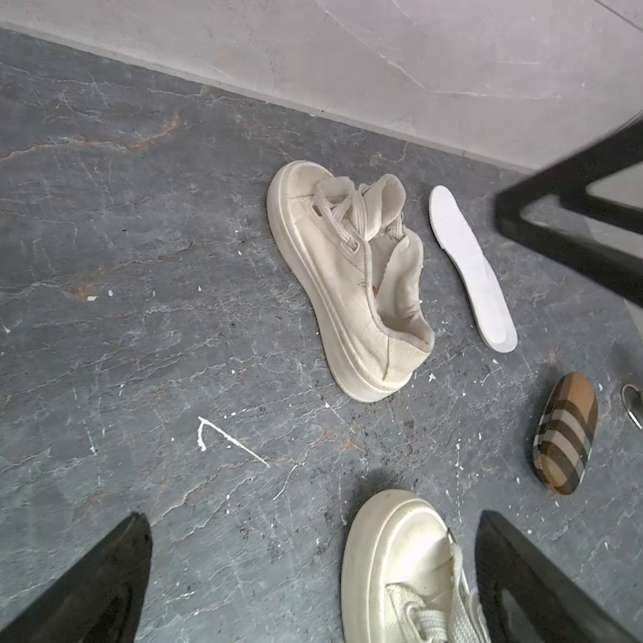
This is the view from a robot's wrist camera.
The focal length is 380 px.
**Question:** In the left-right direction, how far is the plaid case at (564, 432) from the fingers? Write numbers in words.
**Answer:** Twenty-eight centimetres right

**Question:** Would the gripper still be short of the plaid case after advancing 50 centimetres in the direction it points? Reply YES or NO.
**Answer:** NO

